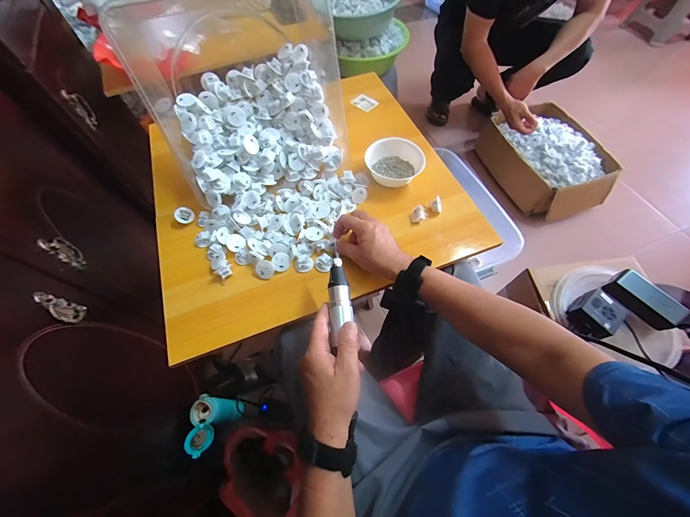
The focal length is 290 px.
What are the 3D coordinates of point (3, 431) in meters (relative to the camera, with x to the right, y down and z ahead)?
(-0.382, 0.193, 0.326)

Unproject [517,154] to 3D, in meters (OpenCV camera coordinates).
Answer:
(0.632, -0.382, 1.073)

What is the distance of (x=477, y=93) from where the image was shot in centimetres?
133.2

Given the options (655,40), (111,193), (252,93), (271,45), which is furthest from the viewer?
(655,40)

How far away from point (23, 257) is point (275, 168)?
1.319 ft

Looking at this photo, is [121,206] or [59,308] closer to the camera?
[59,308]

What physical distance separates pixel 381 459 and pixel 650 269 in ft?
3.959

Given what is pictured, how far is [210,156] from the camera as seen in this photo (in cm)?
52.0

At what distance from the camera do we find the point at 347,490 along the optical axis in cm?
32.4

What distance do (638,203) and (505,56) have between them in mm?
725

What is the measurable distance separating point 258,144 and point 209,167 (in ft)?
0.323

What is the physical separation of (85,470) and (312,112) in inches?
26.86

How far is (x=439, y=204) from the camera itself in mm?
555

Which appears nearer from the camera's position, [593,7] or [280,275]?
[280,275]

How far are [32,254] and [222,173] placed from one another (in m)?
0.304

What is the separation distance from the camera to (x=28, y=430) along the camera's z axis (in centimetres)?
35.1

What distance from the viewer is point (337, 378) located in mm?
331

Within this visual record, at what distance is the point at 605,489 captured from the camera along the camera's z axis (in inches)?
9.46

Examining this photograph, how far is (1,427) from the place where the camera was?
1.065 ft

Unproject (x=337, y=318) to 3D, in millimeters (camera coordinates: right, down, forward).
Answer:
(-11, 81, 395)

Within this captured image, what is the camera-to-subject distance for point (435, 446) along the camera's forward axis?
16.83 inches

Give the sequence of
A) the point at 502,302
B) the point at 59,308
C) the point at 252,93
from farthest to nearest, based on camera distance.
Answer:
the point at 252,93 > the point at 59,308 > the point at 502,302

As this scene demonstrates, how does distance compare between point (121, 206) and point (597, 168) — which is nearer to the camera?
point (121, 206)
